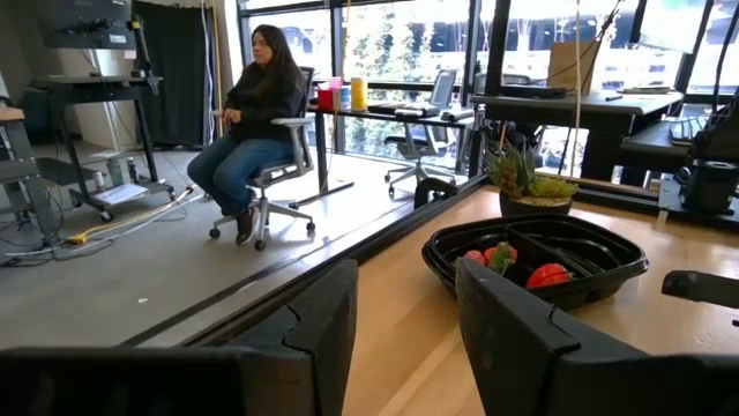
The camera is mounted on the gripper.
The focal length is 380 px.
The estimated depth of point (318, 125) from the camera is 306.2 centimetres.
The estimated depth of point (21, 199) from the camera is 240.7 centimetres.
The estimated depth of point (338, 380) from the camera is 8.1 centimetres.
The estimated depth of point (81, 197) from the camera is 278.4 centimetres.
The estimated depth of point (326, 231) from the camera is 258.0 centimetres.
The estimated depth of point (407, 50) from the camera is 344.6 centimetres.
